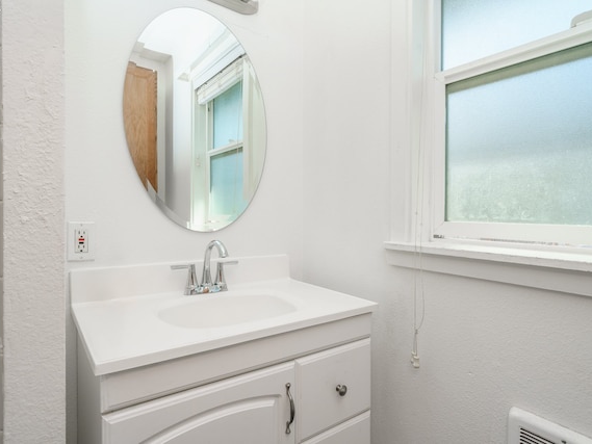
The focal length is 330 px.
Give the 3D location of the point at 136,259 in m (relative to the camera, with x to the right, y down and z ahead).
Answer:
(-0.54, 0.13, 1.10)

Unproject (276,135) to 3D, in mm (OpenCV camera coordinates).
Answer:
(-89, -381, 1448)

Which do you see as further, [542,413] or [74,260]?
[74,260]

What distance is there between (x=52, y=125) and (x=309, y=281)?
114 cm

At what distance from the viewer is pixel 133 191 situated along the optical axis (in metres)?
1.09

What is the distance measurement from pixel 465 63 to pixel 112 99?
1.11 meters

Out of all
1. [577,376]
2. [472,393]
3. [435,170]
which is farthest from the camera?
[435,170]

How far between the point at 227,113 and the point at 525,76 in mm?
981

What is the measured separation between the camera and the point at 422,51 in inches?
42.6

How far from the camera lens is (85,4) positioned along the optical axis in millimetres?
1002

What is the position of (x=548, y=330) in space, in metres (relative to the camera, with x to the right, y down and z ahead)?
(0.58, 0.25, 0.77)

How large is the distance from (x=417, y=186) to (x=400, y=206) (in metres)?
0.08

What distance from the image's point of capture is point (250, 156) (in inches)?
53.6

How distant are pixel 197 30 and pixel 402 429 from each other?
1.59 m

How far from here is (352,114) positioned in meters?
1.27

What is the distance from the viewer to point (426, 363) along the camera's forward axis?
3.34 feet

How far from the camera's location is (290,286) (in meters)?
1.29

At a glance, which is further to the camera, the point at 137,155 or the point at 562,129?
the point at 137,155

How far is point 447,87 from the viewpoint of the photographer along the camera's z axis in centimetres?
106

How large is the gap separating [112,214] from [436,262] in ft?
3.36

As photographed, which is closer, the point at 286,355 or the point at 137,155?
the point at 286,355

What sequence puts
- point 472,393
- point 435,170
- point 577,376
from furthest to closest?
1. point 435,170
2. point 472,393
3. point 577,376

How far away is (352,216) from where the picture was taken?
1.27 m
